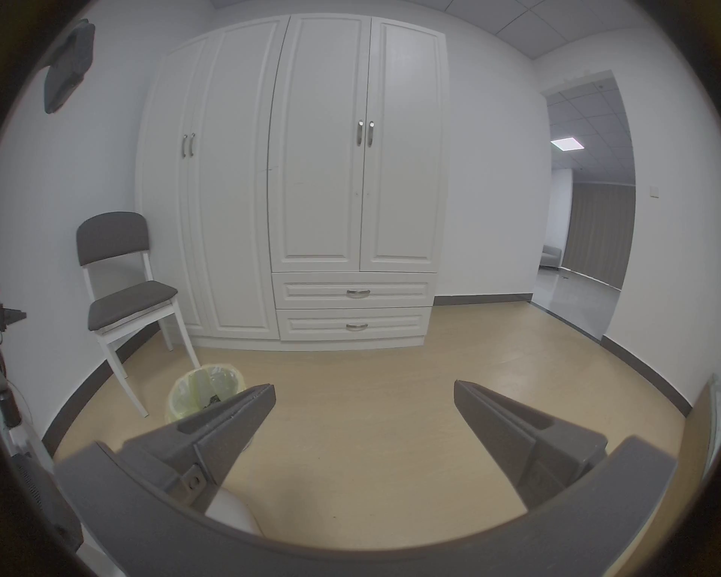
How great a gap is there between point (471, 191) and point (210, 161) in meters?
1.719

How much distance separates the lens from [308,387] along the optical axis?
77.9cm

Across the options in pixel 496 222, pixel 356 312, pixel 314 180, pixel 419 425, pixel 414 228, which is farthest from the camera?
pixel 496 222

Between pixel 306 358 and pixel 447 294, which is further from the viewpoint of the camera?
pixel 447 294

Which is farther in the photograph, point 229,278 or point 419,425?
point 229,278

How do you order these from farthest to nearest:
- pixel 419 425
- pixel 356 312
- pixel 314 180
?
pixel 356 312, pixel 314 180, pixel 419 425

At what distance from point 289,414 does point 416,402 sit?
1.654ft

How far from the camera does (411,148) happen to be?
0.717 meters

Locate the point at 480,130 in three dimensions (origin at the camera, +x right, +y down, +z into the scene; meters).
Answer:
(0.975, -1.291, 1.150)

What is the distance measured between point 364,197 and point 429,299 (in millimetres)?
594

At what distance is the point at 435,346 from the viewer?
1.090 meters

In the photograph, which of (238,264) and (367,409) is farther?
(238,264)

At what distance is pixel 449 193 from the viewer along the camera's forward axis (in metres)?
1.315

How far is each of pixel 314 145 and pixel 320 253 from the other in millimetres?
454

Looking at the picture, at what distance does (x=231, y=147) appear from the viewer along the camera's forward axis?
612 mm

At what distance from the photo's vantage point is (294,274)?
845mm

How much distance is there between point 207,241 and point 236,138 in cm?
46.8

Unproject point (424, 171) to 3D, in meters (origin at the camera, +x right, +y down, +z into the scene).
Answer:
(0.283, -0.519, 0.759)

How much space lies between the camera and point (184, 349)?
0.862 m

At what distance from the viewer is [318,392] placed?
756mm

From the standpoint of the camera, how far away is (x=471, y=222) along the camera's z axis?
1428 millimetres

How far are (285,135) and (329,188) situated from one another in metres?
0.298

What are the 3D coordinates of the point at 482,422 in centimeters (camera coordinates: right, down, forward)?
(5.1, 5.6, 6.3)
